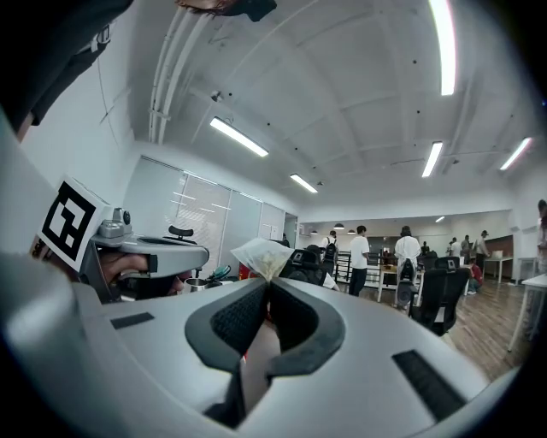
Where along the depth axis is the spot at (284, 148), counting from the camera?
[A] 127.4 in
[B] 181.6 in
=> [A]
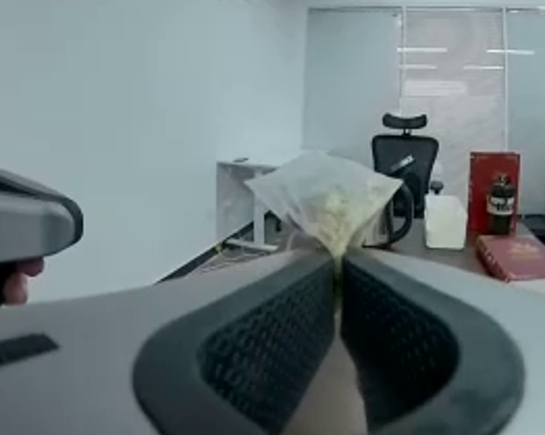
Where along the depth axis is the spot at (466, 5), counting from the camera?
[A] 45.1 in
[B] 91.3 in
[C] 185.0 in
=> [B]
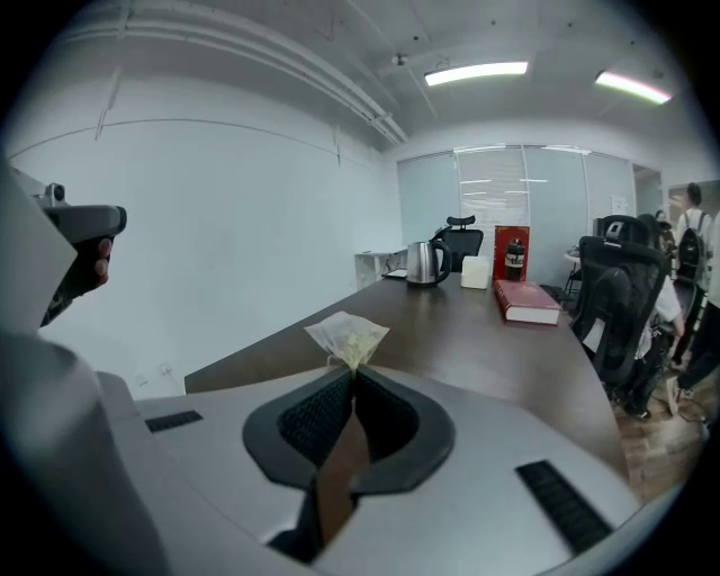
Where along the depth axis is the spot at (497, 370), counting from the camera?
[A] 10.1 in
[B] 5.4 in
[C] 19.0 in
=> [A]
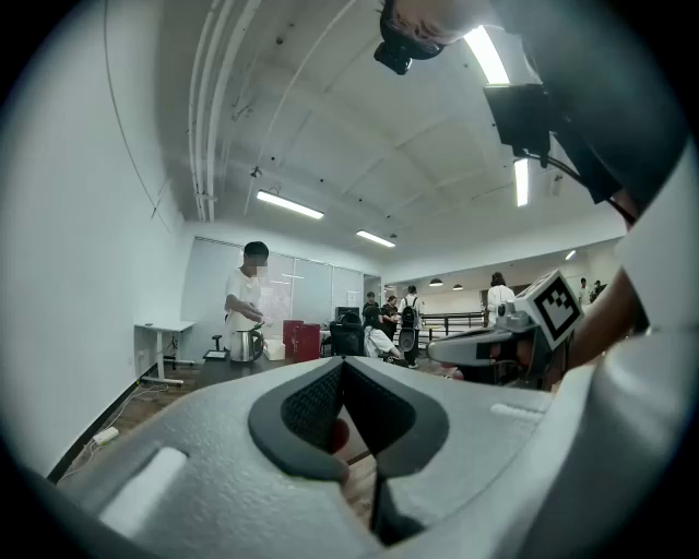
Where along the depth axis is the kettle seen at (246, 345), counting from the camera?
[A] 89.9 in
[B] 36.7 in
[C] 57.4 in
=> [B]
